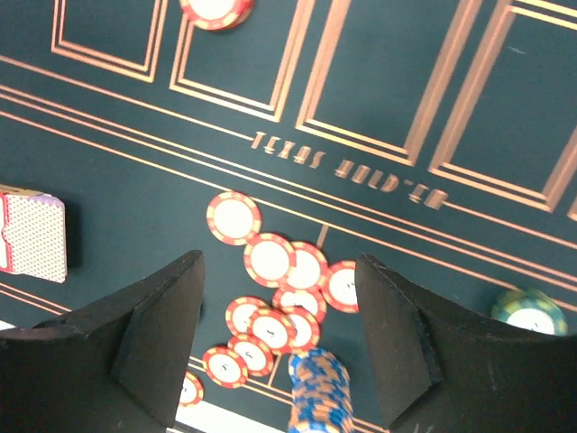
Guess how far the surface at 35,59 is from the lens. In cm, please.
25.3
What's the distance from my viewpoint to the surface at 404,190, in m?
0.235
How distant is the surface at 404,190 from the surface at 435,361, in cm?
17.4
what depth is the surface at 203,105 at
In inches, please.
9.5
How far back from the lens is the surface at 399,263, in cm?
24.8
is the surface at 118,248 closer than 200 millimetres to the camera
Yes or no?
no
